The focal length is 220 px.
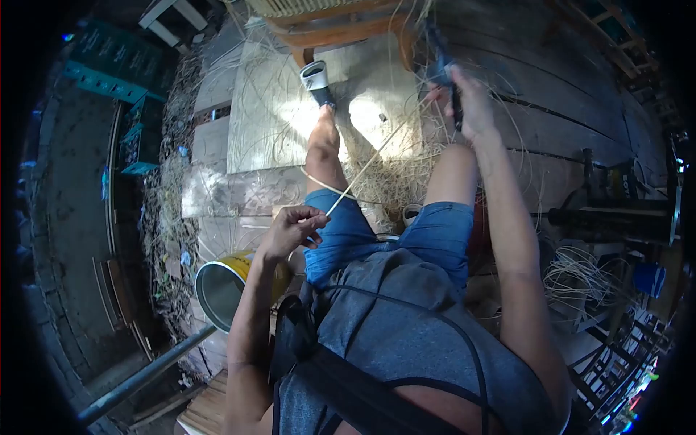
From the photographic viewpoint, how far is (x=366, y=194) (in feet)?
2.90

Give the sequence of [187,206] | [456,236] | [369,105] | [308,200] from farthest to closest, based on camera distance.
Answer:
[187,206]
[369,105]
[308,200]
[456,236]

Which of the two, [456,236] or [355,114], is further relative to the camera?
[355,114]

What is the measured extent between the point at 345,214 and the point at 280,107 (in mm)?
721

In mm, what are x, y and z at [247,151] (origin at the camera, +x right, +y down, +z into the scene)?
(-529, -323, 947)

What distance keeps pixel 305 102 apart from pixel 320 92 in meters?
0.15

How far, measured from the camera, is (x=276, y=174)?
94.2 cm

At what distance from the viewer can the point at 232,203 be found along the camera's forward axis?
3.223 ft

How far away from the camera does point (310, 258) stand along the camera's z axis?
543 millimetres

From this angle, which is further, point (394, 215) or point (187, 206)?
point (187, 206)

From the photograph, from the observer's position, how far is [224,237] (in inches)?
39.07

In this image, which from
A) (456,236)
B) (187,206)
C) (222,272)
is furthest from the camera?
(187,206)

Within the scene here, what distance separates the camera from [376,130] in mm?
877

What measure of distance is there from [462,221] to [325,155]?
368 millimetres

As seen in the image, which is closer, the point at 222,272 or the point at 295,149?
the point at 222,272

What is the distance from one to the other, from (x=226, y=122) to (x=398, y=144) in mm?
879

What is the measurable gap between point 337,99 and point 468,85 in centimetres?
74.5

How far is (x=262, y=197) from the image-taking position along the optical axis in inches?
37.74

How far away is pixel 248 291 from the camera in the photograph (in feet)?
1.07

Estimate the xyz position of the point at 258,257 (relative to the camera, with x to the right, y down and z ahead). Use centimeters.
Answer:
(-16.0, 6.4, 33.2)

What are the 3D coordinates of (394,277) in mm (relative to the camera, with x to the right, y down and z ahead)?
(63, 100, 363)

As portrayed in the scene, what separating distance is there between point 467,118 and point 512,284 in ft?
0.86

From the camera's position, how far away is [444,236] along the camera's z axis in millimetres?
479
